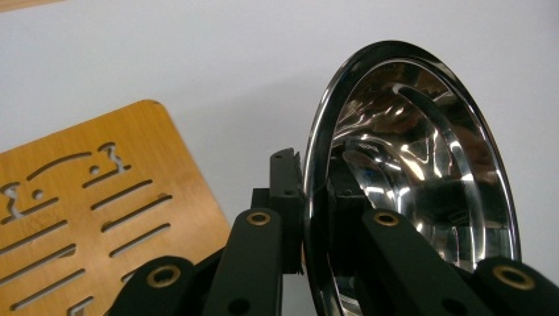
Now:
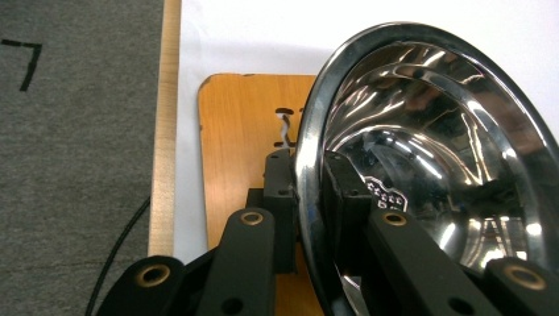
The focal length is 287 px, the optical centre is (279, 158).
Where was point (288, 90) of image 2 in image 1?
[13, 163]
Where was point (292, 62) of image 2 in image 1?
[23, 132]
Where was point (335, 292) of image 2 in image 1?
on the gripper
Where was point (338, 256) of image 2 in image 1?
on the gripper
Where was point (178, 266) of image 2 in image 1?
on the gripper
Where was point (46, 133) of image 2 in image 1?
out of view
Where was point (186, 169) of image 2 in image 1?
out of view
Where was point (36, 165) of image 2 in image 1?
out of view
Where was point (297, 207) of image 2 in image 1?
on the gripper
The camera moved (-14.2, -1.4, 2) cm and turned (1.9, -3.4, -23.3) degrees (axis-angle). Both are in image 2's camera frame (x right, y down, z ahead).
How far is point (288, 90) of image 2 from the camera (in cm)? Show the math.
Match in image 1: (13, 163)
Lens distortion: small
With the camera's turn undone = (13, 163) rotated by (-1.9, 3.4, 23.3) degrees = (60, 75)
Shift in x = 60 − 288 = -228 px
Pixels from centre = 60 − 279 = -219 px
Depth = (focal length × move right − pixels from centre × move ahead) ÷ shift = (287 × (-14.2) − (-219) × 2) ÷ (-228) = (-4075.4 − (-438)) ÷ (-228) = -3637.4 ÷ (-228) = 16.0 cm
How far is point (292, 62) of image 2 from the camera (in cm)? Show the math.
Match in image 1: (23, 132)
Lens distortion: small
With the camera's turn undone = (23, 132) rotated by (-1.9, 3.4, 23.3) degrees = (81, 52)
Shift in x = 81 − 292 = -211 px
Pixels from centre = 81 − 279 = -198 px
Depth = (focal length × move right − pixels from centre × move ahead) ÷ shift = (287 × (-14.2) − (-198) × 2) ÷ (-211) = (-4075.4 − (-396)) ÷ (-211) = -3679.4 ÷ (-211) = 17.4 cm
